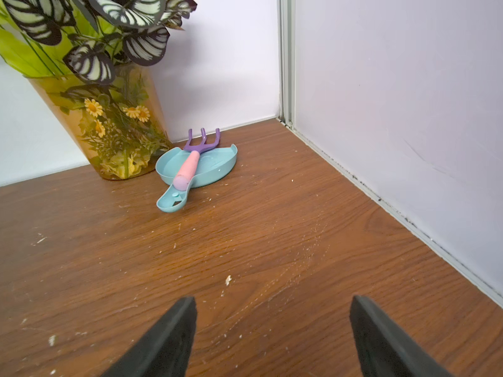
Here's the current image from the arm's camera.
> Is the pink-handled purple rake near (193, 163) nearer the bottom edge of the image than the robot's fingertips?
no
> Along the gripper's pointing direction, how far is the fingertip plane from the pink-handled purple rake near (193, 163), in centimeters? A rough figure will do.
29 cm
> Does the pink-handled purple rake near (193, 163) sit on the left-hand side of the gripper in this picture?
yes
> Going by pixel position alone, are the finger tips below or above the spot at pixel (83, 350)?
above
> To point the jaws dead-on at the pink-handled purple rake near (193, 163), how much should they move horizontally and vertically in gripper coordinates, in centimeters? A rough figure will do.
left: 13 cm / down: 4 cm
